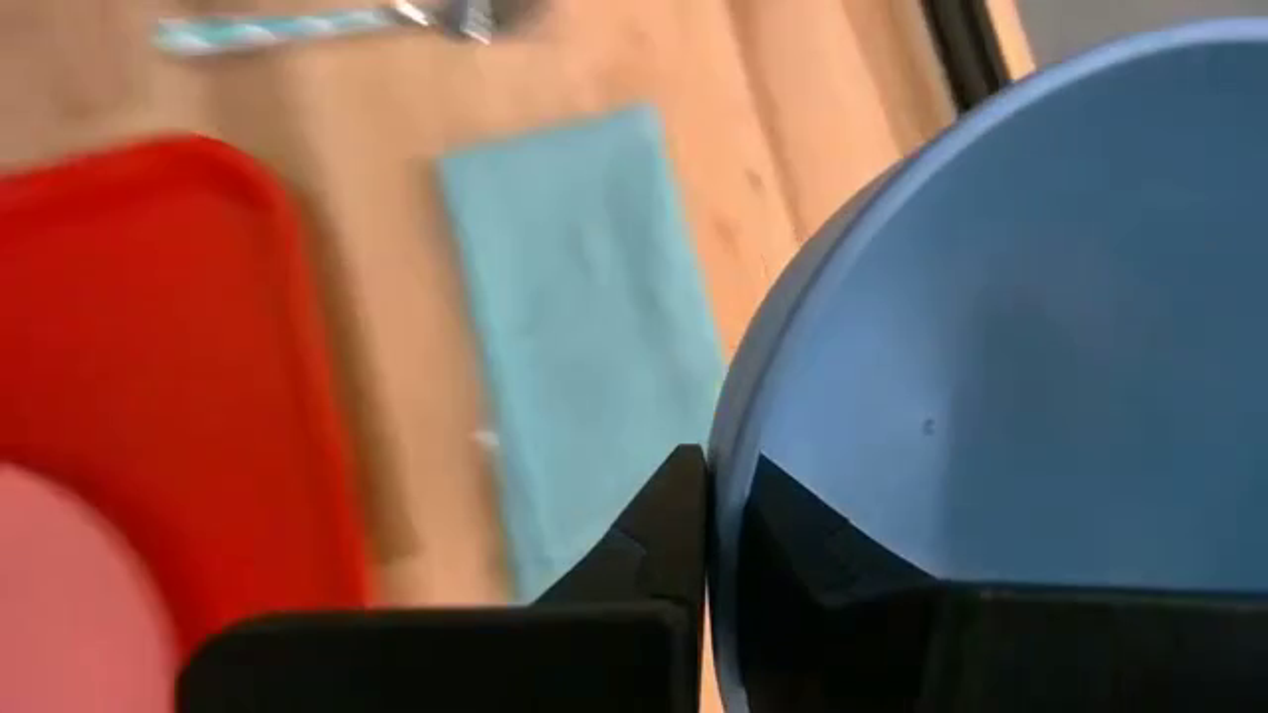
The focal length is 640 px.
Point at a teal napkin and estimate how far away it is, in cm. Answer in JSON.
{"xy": [591, 319], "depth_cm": 31.4}
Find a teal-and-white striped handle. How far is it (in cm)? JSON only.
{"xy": [212, 36], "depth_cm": 33.6}
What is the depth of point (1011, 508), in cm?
13.5
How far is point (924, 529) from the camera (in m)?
0.132
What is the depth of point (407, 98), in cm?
33.3
